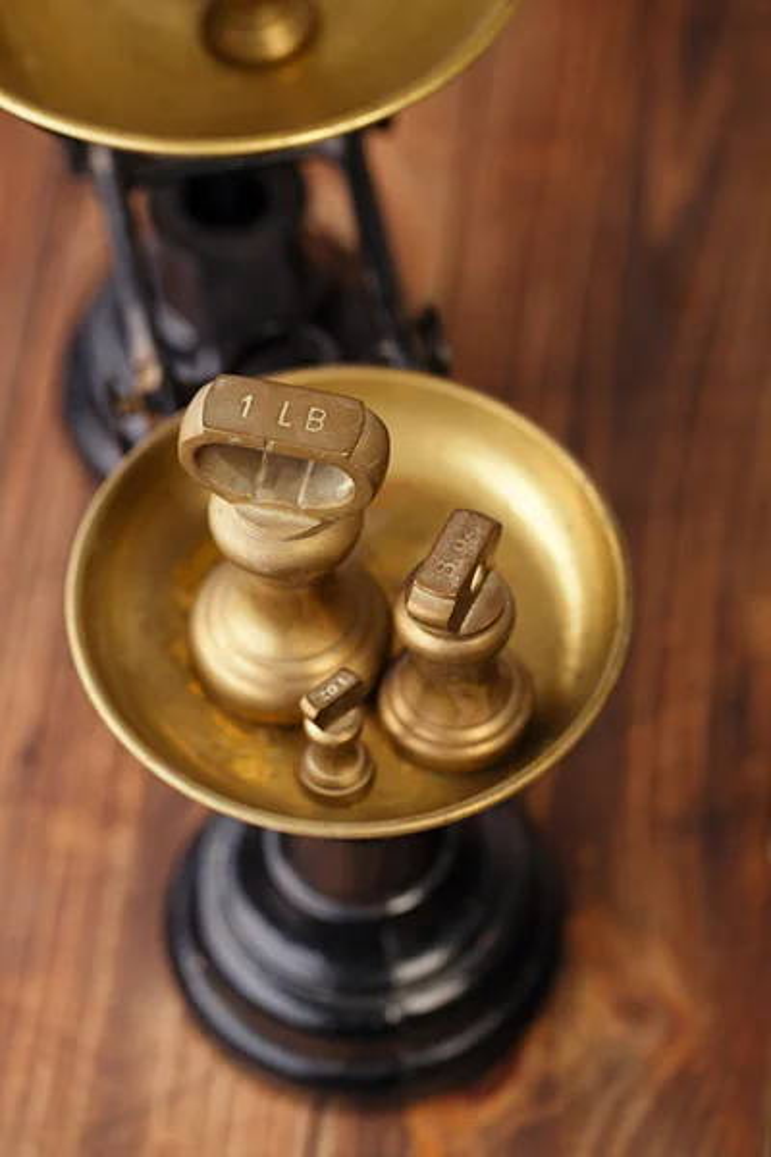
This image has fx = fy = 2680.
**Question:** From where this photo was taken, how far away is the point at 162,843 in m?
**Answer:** 0.820 metres

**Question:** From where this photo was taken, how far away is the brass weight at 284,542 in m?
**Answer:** 0.582 metres

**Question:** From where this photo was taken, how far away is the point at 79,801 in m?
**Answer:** 0.824 metres

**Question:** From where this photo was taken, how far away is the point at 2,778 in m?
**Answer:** 0.827 metres

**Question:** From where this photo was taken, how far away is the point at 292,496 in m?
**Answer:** 0.573 metres

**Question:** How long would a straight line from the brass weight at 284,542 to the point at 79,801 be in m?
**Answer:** 0.264 metres

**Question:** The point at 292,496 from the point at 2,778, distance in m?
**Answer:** 0.283 metres

